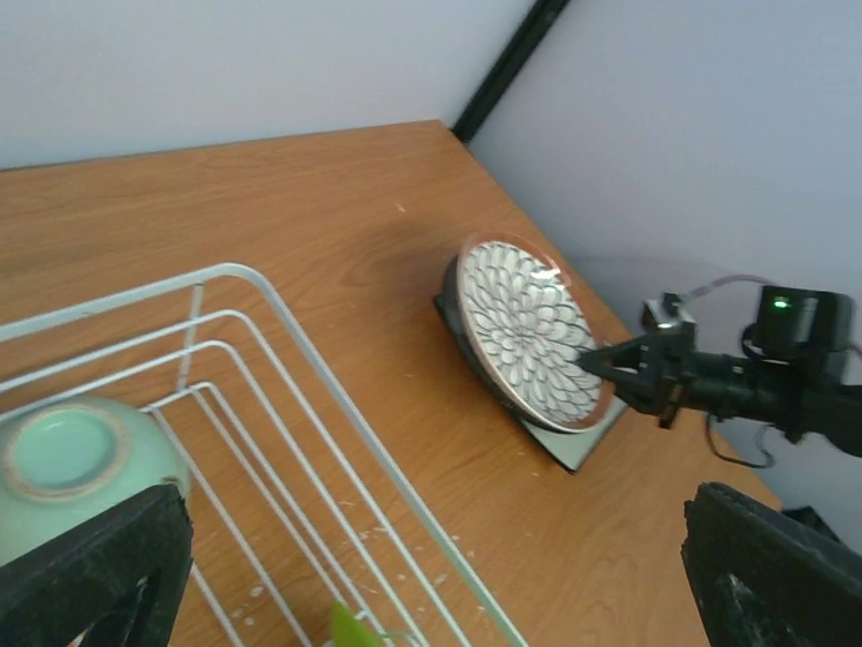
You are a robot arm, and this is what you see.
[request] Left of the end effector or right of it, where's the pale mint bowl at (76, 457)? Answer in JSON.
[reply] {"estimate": "left"}
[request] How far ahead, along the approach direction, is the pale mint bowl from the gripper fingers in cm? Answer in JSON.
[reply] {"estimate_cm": 13.5}
